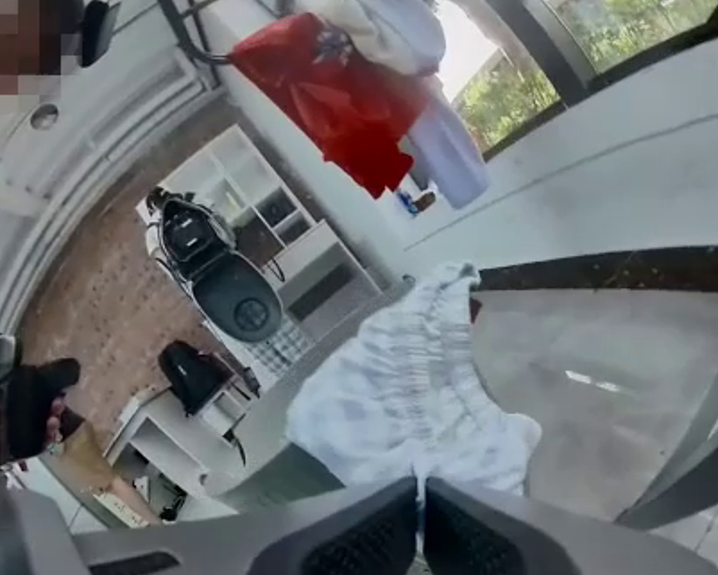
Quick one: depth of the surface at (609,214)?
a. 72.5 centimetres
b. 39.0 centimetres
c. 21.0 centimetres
b
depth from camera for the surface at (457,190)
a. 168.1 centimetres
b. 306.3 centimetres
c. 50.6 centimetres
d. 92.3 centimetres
c
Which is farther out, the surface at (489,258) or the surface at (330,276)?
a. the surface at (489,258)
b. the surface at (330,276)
b
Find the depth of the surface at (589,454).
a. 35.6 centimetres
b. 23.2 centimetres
b
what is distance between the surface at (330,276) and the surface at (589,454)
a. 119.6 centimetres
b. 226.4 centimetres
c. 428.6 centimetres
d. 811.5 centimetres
b
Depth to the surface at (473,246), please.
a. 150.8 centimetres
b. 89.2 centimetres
b
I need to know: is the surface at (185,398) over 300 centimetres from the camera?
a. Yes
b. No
b
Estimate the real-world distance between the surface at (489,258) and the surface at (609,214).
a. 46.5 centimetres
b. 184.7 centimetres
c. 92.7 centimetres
a
